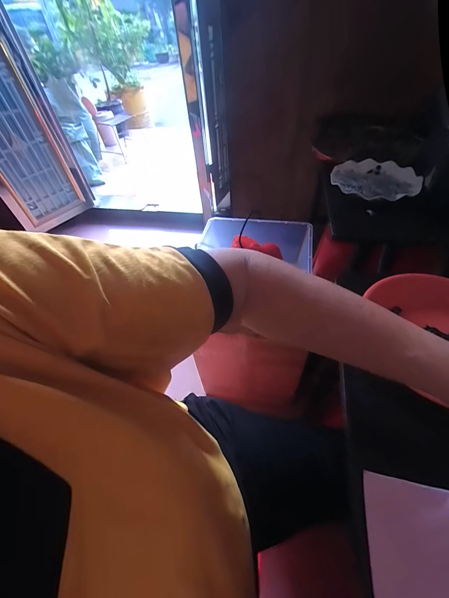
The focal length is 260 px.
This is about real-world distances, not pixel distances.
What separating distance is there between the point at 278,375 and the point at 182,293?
0.678 metres

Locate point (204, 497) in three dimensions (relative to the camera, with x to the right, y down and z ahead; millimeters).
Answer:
(-16, 158, 203)

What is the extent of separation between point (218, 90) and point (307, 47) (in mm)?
599

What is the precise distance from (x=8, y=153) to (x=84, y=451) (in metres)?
2.022

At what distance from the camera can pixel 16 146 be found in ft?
4.868

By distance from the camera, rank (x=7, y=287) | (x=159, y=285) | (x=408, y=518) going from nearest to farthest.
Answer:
(x=7, y=287), (x=159, y=285), (x=408, y=518)

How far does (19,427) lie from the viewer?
0.413ft

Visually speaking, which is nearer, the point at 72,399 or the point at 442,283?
the point at 72,399

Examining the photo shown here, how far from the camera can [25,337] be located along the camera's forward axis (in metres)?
0.132

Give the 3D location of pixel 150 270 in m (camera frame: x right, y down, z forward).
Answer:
(-0.057, -0.022, 0.195)

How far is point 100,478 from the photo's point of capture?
145 millimetres

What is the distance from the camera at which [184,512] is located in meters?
0.174

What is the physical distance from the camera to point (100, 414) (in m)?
0.149

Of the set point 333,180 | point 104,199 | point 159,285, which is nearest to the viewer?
point 159,285

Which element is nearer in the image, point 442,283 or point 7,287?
point 7,287

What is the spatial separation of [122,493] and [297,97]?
1.650 m

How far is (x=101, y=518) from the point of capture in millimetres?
140

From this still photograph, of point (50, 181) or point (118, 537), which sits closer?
point (118, 537)

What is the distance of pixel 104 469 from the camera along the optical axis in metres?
0.147

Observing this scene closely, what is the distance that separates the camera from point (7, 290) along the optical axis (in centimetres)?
13.0

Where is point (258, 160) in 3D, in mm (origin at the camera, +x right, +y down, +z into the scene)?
(214, -872, 1602)

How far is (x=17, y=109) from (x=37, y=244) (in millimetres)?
1933

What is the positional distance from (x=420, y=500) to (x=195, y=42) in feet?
5.158
